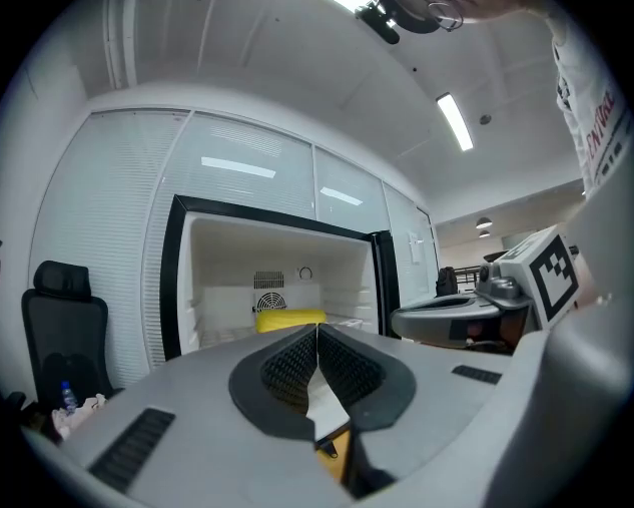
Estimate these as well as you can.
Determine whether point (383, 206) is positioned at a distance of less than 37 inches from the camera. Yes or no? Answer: no
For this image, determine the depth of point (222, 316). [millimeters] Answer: About 308 millimeters.
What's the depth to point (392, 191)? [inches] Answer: Estimated at 78.7 inches.
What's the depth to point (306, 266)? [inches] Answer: Approximately 18.9 inches.
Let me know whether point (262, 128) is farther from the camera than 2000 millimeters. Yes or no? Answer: no
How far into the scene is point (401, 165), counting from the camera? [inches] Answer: Roughly 98.0 inches from the viewpoint.
